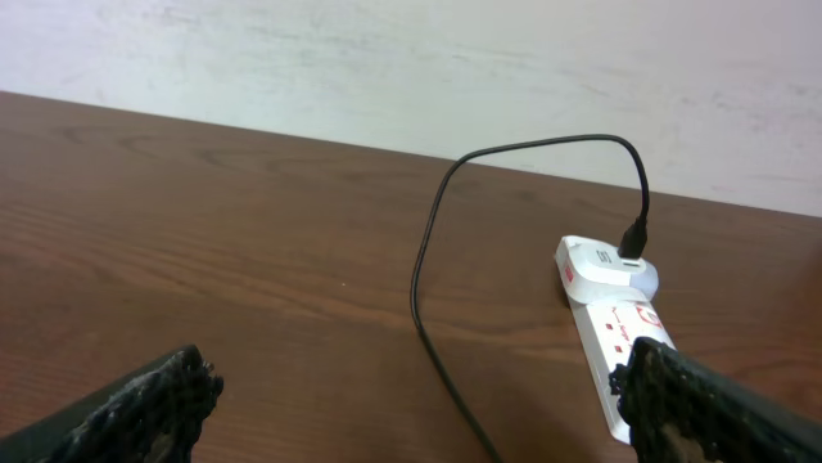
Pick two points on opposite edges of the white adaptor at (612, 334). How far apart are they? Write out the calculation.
Real span ≈ 6.3 cm
Opposite edges: (583, 344), (659, 319)
Apparent span = √((659 − 583)² + (344 − 319)²) = 80 px
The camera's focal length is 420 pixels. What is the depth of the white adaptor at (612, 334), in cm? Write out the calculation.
Depth = focal length × real span / apparent span = 420 × 6.3 / 80 = 33.1 cm
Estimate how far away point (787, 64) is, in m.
0.497
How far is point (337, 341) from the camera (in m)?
0.307
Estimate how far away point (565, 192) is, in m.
0.555
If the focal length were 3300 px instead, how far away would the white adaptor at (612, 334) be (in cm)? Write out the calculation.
Depth = focal length × real span / apparent span = 3300 × 6.3 / 80 = 259.9 cm
